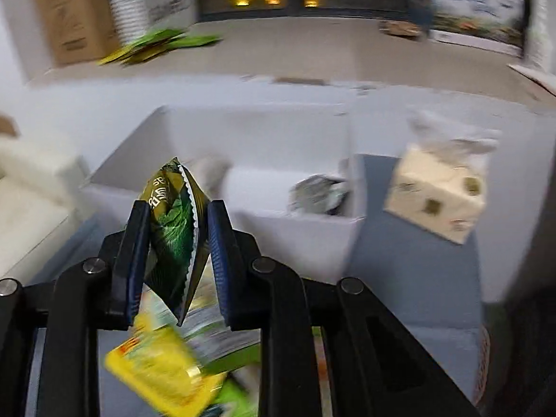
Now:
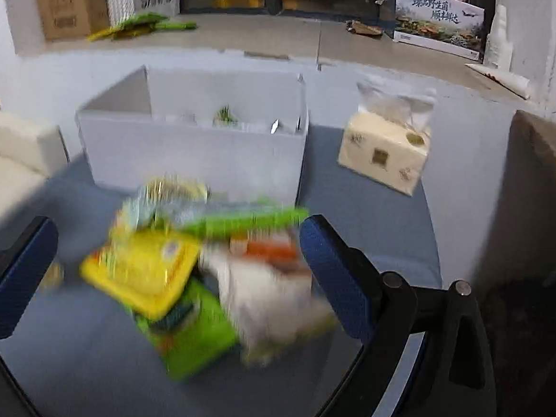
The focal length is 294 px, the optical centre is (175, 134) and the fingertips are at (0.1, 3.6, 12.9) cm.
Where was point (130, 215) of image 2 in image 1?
[156, 306]
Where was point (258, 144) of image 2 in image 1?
[304, 228]
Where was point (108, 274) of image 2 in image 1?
[133, 370]
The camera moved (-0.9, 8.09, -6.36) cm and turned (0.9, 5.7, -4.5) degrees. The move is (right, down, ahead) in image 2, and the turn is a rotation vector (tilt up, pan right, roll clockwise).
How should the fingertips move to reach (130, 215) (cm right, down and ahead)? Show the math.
Match in image 1: (156, 306)
Lens distortion: too large to triangulate
Depth: about 29.5 cm
Right of the camera: about -4.7 cm
Down from the camera: about 8.4 cm
Offset = (right, down, depth) - fingertips = (-4.7, 8.4, 29.5) - (0.1, 3.6, 12.9) = (-4.8, 4.8, 16.6) cm
Between the fingers? no
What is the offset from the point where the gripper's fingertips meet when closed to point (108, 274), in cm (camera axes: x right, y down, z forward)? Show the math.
Match in image 1: (133, 370)
Lens distortion: too large to triangulate
Depth: about 26.2 cm
Right of the camera: about -6.7 cm
Down from the camera: about 13.9 cm
Offset = (right, down, depth) - fingertips = (-6.7, 13.9, 26.2) - (0.1, 3.6, 12.9) = (-6.8, 10.3, 13.3) cm
Between the fingers? no
